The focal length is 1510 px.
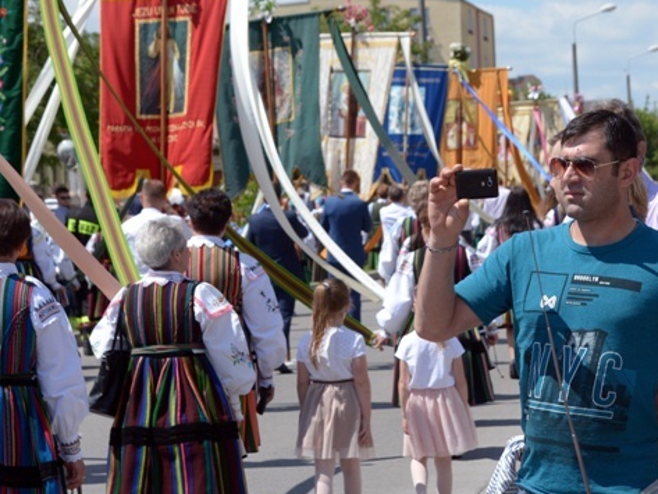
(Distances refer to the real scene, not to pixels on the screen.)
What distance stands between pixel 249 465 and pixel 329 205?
6528mm

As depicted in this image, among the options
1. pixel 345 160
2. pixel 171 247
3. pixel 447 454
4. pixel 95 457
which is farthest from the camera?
pixel 345 160

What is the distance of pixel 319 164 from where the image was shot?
18.1 m

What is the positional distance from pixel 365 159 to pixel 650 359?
62.2 feet

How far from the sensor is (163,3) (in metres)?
13.7

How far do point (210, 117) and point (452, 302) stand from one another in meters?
10.0

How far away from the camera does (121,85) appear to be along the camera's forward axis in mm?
14023

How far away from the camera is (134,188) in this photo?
13.5m

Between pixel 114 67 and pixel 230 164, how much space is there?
2474 mm

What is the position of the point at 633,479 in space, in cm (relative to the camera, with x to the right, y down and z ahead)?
(73, 55, 364)

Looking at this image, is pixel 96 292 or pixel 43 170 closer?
pixel 96 292

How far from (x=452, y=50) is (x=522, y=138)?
13358 millimetres

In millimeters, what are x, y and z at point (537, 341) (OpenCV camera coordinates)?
(516, 234, 3759)

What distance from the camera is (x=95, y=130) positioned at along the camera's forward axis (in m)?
32.1

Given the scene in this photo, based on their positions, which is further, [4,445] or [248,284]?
[248,284]

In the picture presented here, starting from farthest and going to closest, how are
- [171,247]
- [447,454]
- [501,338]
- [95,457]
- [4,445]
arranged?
[501,338] → [95,457] → [447,454] → [171,247] → [4,445]

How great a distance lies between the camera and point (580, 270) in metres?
3.73

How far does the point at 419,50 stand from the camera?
40.9 metres

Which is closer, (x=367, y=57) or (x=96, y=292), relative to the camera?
(x=96, y=292)

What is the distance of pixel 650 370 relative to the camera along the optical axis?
12.0 ft

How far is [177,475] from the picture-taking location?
647 cm

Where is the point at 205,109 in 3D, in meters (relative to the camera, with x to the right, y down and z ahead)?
(-1.12, -1.25, 13.69)

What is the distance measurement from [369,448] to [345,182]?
857cm
